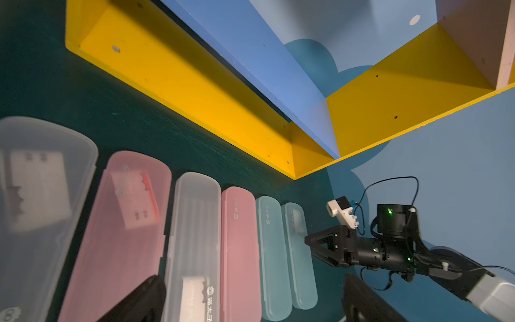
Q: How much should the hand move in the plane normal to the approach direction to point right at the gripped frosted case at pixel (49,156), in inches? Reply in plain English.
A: In the end effector's frame, pointing the fingers straight at the gripped frosted case at pixel (49,156) calls for a shift of 8.2 in to the left and 0.9 in up.
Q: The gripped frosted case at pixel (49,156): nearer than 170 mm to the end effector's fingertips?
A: No
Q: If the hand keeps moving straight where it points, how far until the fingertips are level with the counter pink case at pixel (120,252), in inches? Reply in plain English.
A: Projected onto the approach axis, the distance from the fingertips to the counter pink case at pixel (120,252) comes to 3.1 in.
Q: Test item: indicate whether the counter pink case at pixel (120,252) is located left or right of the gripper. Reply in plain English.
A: To line up with the counter pink case at pixel (120,252), the gripper must shift left.
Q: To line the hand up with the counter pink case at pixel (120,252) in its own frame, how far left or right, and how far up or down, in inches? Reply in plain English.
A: In the tool frame, pointing the fingers straight at the counter pink case at pixel (120,252) calls for a shift of 5.8 in to the left and 2.8 in down.
